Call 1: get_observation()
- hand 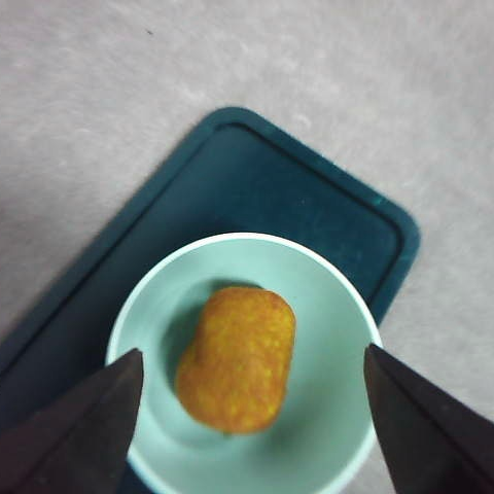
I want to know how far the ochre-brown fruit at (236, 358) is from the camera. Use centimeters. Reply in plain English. Looking through the camera, the ochre-brown fruit at (236, 358) is about 21.0cm away.
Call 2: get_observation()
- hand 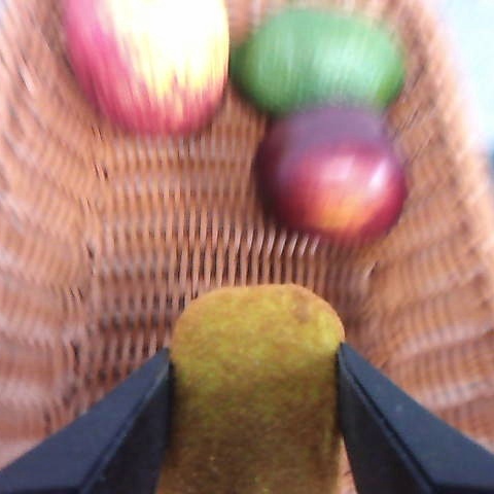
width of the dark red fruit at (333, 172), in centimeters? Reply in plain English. The dark red fruit at (333, 172) is roughly 5.7cm across.
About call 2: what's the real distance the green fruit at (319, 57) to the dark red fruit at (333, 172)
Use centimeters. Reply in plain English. Between the green fruit at (319, 57) and the dark red fruit at (333, 172), the distance is 6.0cm.
